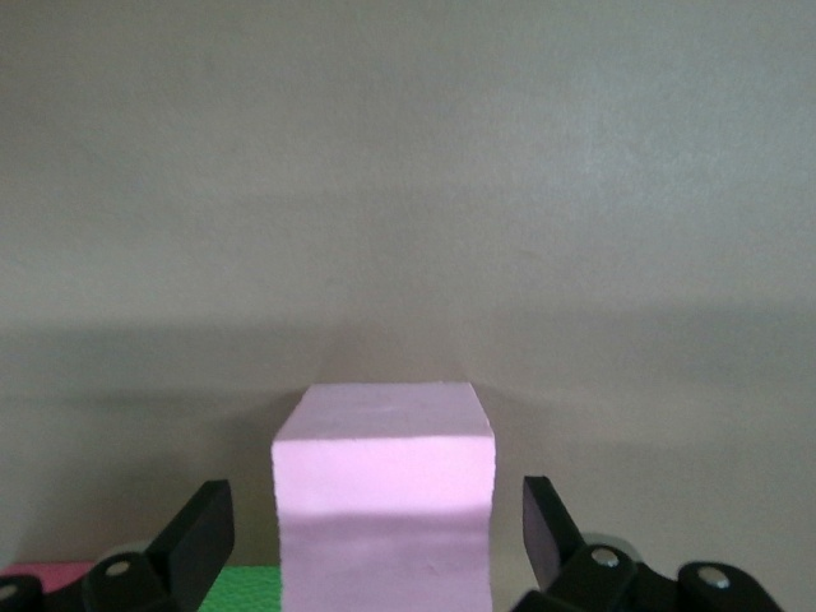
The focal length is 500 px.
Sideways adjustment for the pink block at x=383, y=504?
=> 0.3 cm to the right
